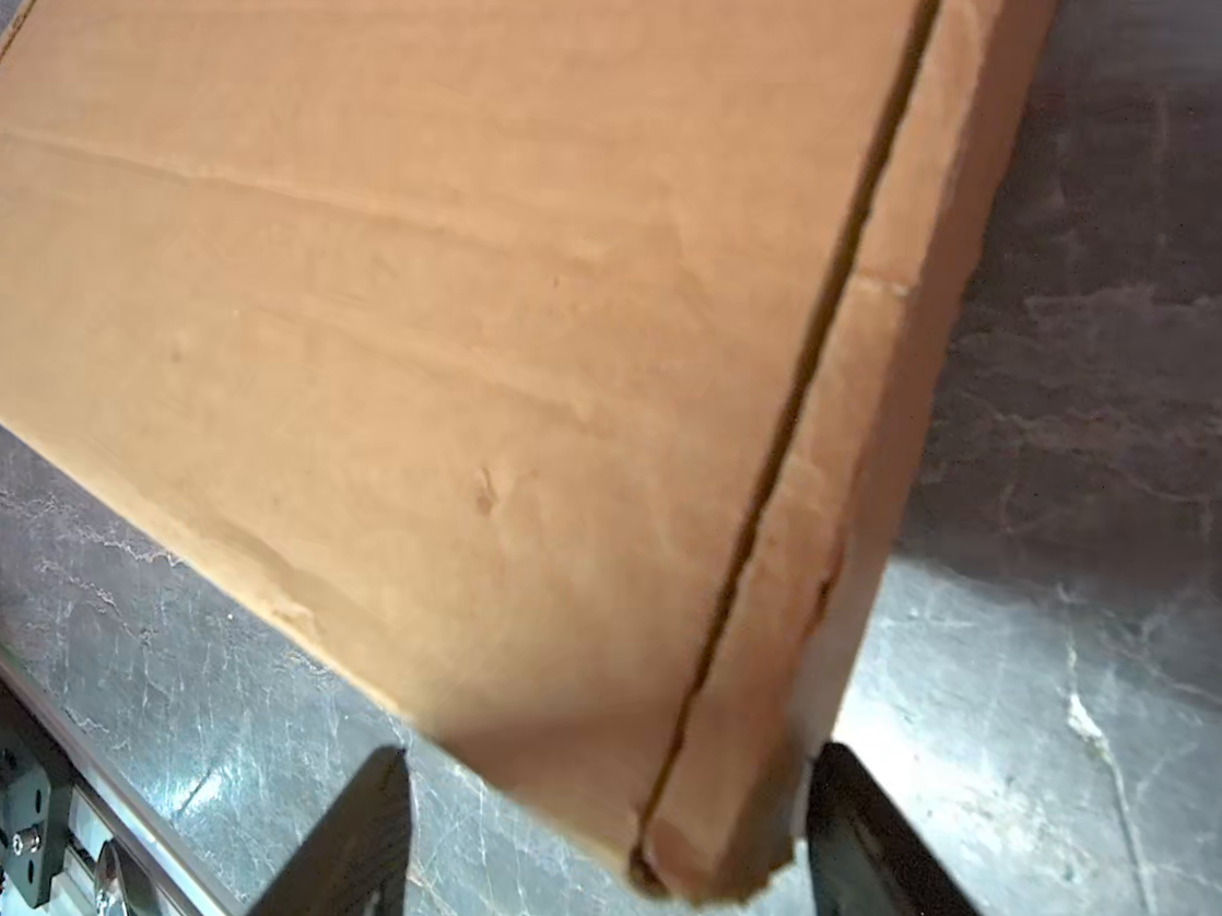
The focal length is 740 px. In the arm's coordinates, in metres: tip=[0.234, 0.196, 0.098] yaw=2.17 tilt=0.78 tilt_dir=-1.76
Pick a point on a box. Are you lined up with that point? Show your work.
Box: at (471, 189)
Going straight down, the gripper lands at: (589, 790)
Error right in the picture ~ -0.020 m
Error up in the picture ~ 0.077 m
Picture right, in the arm's axes = (cos(yaw), sin(yaw)) = (cos(2.17), sin(2.17)) = (-0.564, 0.826)
Picture up, in the arm's axes = (-sin(yaw), cos(yaw)) = (-0.826, -0.564)
Move = error right * picture right + error up * picture up = -0.020 * (-0.564, 0.826) + 0.077 * (-0.826, -0.564) = (-0.052, -0.060) m
Target = tip + move = (0.234, 0.196) + (-0.052, -0.060) = (0.182, 0.136) m
Distance to move = sqrt((-0.052)**2 + (-0.060)**2) = 0.079 m
Lined up (within 0.02 m)? 0.079 >= 0.02, so no
